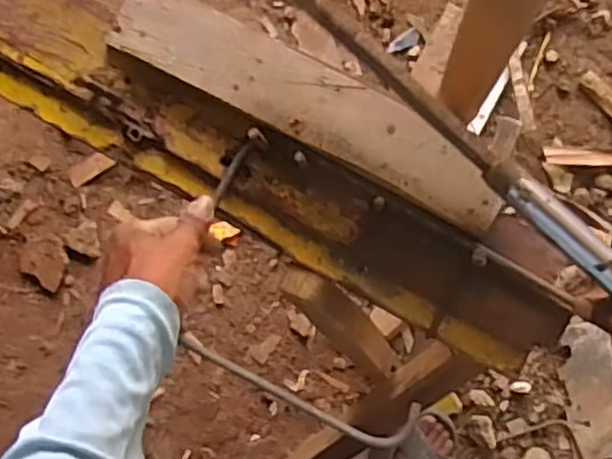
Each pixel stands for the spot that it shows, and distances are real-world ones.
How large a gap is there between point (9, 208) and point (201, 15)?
983 mm

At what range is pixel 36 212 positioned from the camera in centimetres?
139.7

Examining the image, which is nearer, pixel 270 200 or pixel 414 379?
pixel 270 200

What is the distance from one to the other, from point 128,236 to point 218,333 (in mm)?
872

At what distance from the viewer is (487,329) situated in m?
0.537

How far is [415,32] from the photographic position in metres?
1.369

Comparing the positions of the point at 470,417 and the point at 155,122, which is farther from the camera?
the point at 470,417

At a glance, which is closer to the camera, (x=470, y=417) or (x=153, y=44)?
(x=153, y=44)

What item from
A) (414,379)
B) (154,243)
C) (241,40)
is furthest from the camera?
(414,379)

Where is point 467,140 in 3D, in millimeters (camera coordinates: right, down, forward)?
(110, -61, 476)

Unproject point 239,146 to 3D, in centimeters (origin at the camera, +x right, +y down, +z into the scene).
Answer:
(-5.3, -6.6, 56.3)

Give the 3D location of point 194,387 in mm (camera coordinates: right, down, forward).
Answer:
(-208, 296, 1340)

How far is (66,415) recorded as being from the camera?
410 millimetres

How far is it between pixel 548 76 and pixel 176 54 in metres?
0.971

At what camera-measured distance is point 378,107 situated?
53.4 centimetres

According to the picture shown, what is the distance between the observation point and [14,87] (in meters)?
0.599

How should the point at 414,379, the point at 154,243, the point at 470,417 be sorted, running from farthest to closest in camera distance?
the point at 470,417, the point at 414,379, the point at 154,243

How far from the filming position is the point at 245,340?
135.3 centimetres

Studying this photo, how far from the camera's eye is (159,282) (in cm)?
48.4

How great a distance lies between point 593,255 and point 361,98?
0.668ft

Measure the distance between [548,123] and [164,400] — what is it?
0.896m

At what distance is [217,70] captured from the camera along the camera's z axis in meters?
0.553

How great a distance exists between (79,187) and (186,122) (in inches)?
34.92
